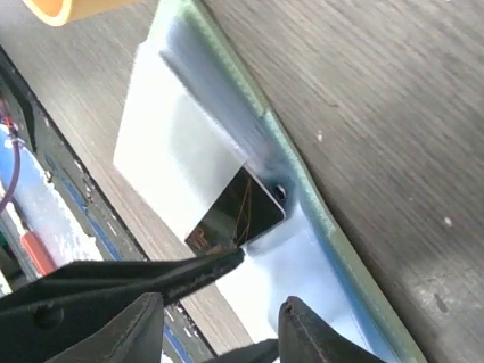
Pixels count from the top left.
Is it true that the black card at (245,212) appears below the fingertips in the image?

no

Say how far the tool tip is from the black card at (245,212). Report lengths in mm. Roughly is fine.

44 millimetres

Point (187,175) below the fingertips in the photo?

no

